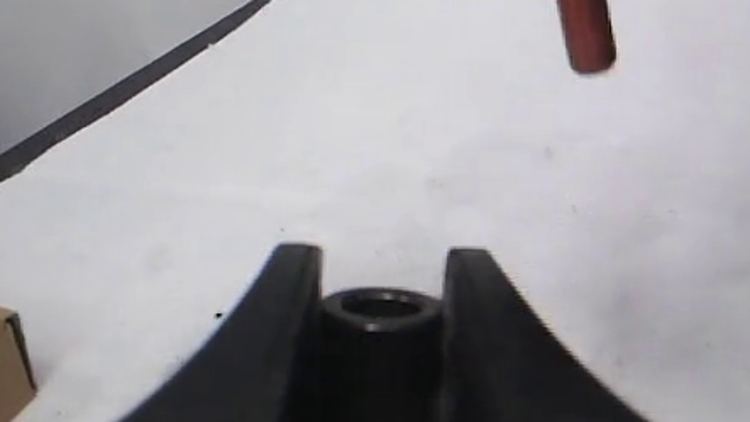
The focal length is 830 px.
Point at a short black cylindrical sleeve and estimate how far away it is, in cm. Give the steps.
Position in the image: (376, 395)
Endpoints: (317, 407), (440, 410)
Size in the image = √((440 - 317)² + (410 - 407)²) = 123 px
Real size ≈ 1.6 cm
Distance = focal length · real size / size in the image = 830 · 1.6 / 123 = 10.8 cm
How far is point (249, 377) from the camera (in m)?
0.082
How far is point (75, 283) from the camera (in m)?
0.439
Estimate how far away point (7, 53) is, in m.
1.106
